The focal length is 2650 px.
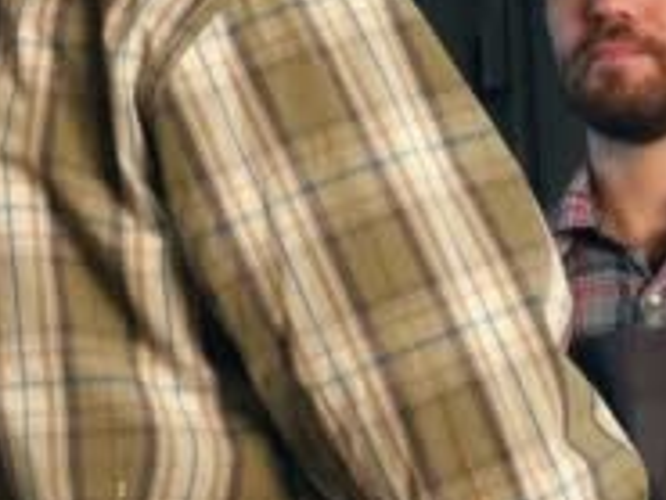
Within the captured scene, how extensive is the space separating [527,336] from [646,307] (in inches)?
40.2

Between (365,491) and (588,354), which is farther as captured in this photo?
(588,354)

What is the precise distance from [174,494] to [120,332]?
0.09 meters

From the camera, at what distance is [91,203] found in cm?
125

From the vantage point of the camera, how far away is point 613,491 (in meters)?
1.24

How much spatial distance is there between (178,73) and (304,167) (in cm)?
7

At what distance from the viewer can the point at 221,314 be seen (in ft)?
4.06

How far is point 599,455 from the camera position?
1242 millimetres

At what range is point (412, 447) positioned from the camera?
120cm

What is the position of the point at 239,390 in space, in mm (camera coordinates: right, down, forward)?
(-45, 67, 1268)

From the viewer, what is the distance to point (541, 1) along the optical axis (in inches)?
117

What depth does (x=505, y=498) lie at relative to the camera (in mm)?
1199

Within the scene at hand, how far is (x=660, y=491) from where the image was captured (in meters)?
2.10

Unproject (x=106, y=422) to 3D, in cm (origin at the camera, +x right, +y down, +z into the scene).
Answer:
(-10, 8, 123)

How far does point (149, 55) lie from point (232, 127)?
5 cm

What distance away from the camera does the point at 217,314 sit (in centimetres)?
125

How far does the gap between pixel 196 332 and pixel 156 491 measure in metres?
0.09

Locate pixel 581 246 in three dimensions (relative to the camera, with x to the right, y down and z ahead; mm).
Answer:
(219, -3, 2330)

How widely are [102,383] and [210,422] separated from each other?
0.18 ft

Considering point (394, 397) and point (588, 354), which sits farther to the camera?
point (588, 354)
